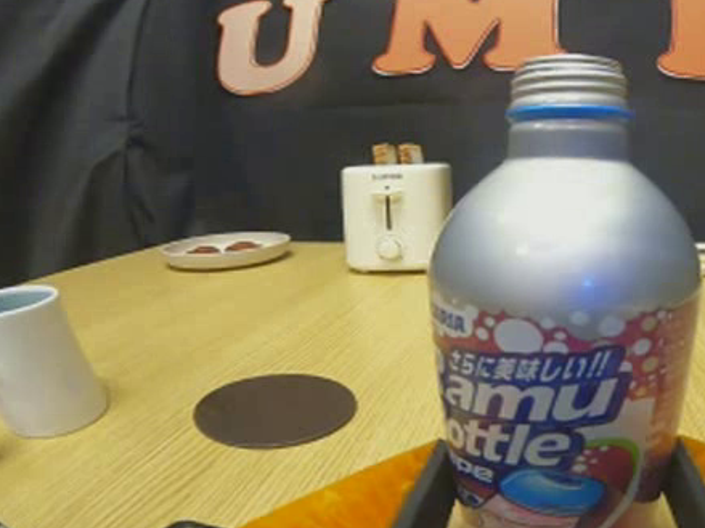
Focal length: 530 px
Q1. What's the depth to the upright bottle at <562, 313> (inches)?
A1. The camera is 3.7 inches from the upright bottle at <562, 313>.

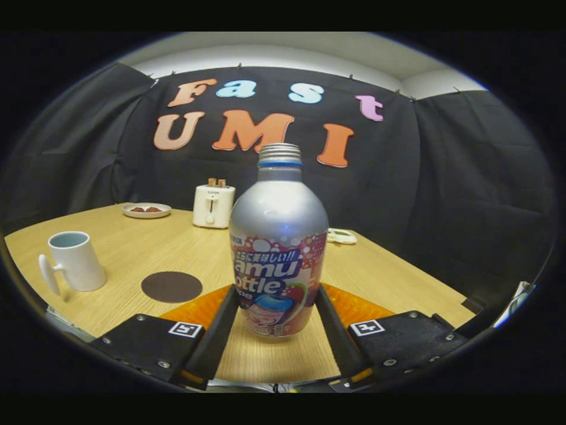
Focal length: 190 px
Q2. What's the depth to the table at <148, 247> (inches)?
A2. The camera is 14.1 inches from the table at <148, 247>.

